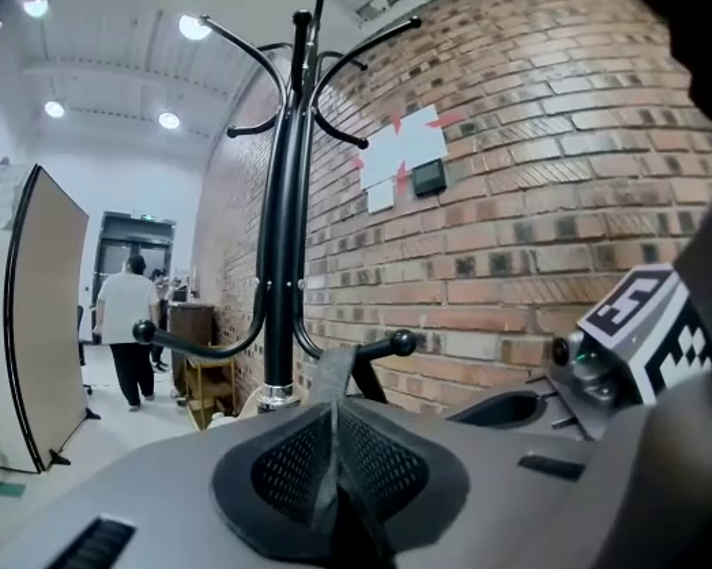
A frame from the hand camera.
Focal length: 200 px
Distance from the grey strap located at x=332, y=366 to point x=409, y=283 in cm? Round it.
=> 42 cm
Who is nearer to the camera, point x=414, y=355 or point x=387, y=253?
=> point x=414, y=355
